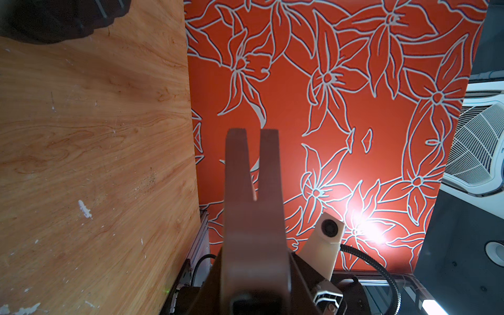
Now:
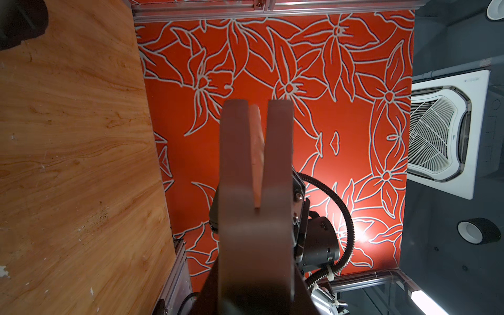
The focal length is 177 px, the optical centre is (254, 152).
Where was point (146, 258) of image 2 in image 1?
[179, 222]
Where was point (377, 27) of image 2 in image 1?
[439, 17]
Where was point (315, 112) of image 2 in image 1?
[351, 106]
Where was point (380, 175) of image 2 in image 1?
[411, 180]
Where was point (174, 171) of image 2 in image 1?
[205, 147]
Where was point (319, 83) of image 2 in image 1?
[360, 76]
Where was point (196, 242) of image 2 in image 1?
[217, 215]
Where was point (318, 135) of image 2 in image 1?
[350, 130]
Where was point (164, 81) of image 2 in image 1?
[204, 59]
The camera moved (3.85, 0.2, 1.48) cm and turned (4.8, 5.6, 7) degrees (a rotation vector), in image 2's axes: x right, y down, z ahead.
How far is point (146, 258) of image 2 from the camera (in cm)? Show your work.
Match in image 1: (179, 222)
Lens distortion: small, but non-square pixels can throw off triangulation
Estimated depth ≈ 42.8 cm
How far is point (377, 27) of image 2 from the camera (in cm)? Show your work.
Match in image 1: (439, 17)
Lens distortion: small, but non-square pixels can throw off triangulation
Estimated depth ≈ 62.8 cm
